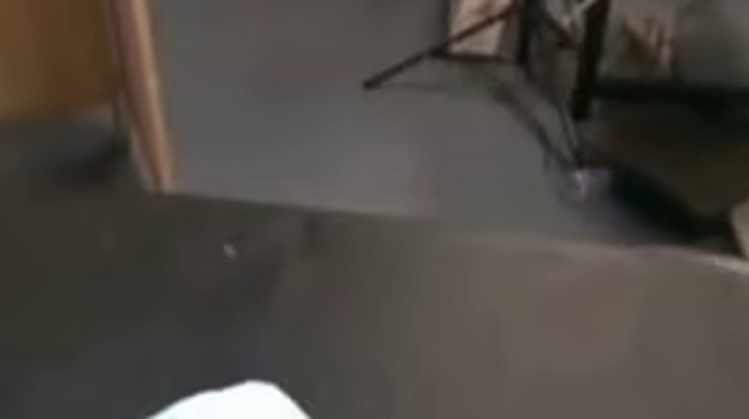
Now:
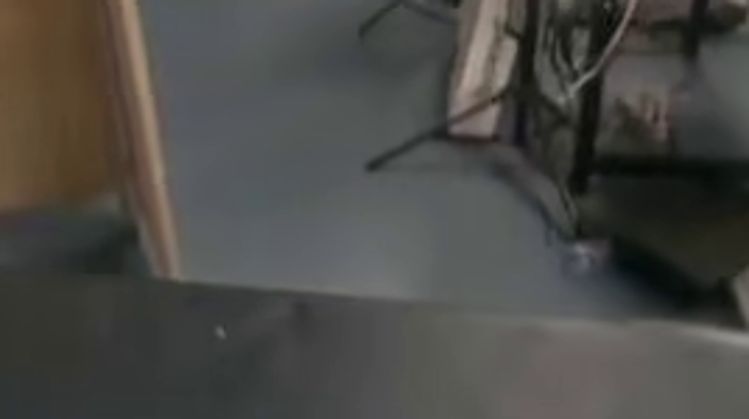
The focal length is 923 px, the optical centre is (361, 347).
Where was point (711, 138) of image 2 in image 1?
[715, 65]
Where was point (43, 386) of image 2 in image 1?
[43, 301]
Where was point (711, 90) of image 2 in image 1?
[717, 15]
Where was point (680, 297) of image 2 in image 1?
[682, 227]
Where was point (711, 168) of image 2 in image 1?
[715, 97]
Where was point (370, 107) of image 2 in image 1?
[369, 23]
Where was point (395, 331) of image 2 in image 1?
[408, 252]
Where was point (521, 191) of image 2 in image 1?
[521, 114]
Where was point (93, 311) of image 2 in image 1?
[94, 223]
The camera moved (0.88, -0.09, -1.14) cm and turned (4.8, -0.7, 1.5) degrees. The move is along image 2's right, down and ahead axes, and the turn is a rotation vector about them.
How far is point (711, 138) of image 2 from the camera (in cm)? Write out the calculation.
In image 1: (715, 65)
Lens distortion: small
Corrected for the turn = (715, 65) rotated by (-4.8, 0.7, -1.5) degrees = (714, 137)
Disparity in x = 714 − 711 = 3 px, too small to triangulate
Depth ≈ 247.7 cm
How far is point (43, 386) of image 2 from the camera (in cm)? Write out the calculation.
In image 1: (43, 301)
Lens distortion: small
Corrected for the turn = (43, 301) rotated by (-4.8, 0.7, -1.5) degrees = (56, 387)
Disparity in x = 56 − 43 = 13 px
Pixels from centre = 56 − 361 = -305 px
Depth = (focal length × move right − pixels from centre × move ahead) ÷ disparity = (923 × 0.88 − (-305) × (-1.14)) ÷ 13 = (812.24 − 347.7) ÷ 13 = 464.54 ÷ 13 = 35.7 cm
